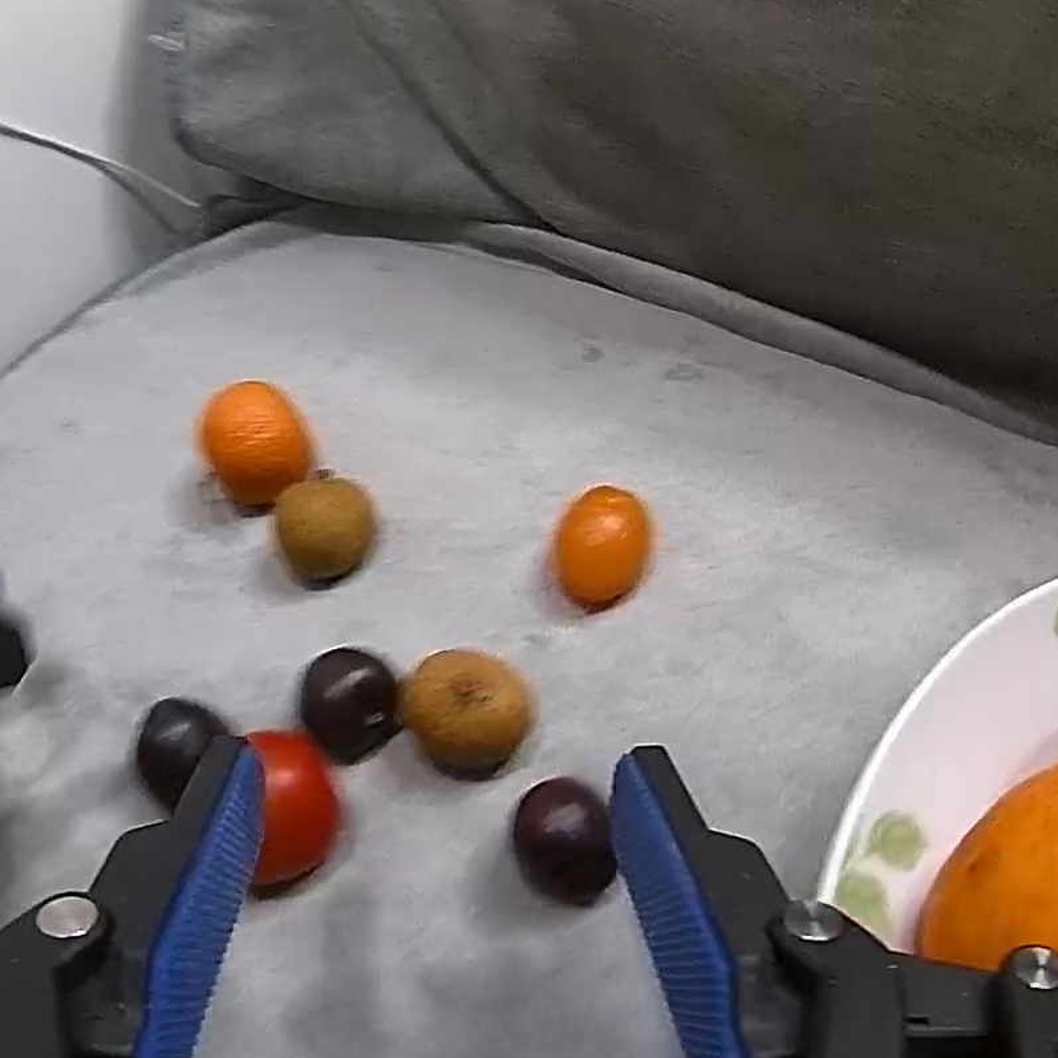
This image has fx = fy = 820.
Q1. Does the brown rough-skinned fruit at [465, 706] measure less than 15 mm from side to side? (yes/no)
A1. No.

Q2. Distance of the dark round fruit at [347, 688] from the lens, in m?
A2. 0.175 m.

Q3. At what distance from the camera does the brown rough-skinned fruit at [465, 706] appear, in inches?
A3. Somewhere near 6.4 in.

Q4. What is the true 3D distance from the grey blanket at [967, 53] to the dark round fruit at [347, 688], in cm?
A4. Close to 21.8 cm.

